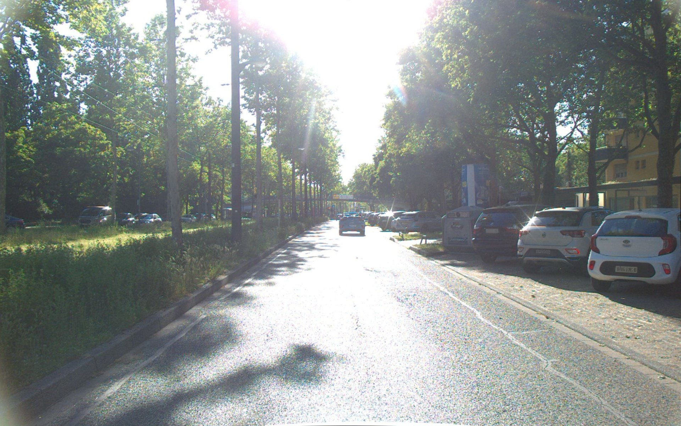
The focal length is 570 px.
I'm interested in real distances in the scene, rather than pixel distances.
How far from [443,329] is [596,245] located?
4.68 m

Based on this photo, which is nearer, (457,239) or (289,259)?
(289,259)

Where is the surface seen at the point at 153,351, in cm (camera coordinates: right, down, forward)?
(-214, 150, 638)

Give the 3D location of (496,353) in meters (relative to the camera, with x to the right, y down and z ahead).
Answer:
(1.71, 1.56, 6.52)

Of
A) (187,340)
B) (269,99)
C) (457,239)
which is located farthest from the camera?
(269,99)

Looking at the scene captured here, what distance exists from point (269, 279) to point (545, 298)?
20.0 ft

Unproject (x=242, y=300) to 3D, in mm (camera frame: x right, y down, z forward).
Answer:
(-1812, 1521, 10043)

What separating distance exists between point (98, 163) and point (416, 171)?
99.3 feet

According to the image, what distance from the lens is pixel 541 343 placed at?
6963 millimetres

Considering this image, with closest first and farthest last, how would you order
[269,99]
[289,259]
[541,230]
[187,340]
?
[187,340], [541,230], [289,259], [269,99]

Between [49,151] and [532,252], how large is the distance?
4843 cm

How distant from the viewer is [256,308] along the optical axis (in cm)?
919

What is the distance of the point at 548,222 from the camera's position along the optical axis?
13.6 m

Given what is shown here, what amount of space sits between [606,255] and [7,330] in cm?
955

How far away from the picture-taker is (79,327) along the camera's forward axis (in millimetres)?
6335

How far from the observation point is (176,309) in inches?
322

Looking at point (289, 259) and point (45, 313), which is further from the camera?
point (289, 259)

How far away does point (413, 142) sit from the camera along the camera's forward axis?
49121mm

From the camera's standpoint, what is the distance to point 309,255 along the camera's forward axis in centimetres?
2064

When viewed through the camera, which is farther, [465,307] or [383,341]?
[465,307]

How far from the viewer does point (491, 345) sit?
6.80 meters

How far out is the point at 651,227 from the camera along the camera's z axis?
10.1 meters

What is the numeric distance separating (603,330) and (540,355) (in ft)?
6.28
